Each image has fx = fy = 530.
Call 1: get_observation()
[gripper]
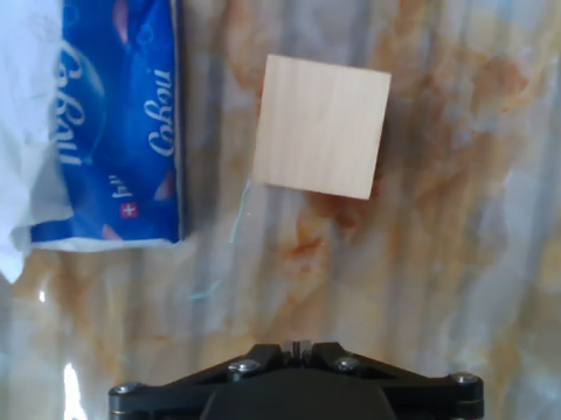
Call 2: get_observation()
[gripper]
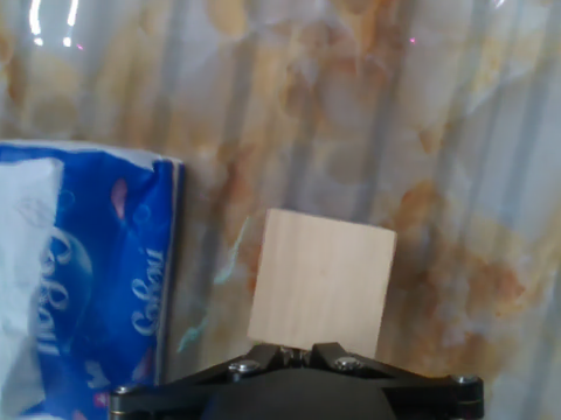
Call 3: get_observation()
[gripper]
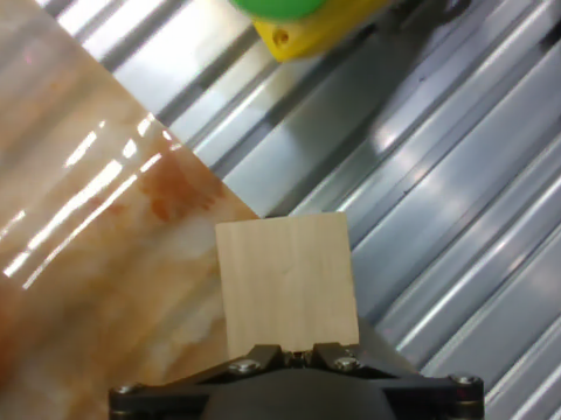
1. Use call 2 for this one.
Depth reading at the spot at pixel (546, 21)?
The depth is 11 inches.
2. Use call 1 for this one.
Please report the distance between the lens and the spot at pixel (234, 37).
I'd say 12 inches.
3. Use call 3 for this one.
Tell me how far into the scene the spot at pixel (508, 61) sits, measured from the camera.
Around 12 inches.
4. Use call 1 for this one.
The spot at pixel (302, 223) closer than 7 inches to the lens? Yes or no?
No
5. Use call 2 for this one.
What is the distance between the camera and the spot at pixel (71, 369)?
10 inches or so.
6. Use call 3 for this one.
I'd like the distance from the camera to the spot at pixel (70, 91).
The camera is 11 inches from the spot at pixel (70, 91).
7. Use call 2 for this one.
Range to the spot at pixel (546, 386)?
Depth: 12 inches.
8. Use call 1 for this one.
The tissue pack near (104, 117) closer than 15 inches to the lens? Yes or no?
Yes
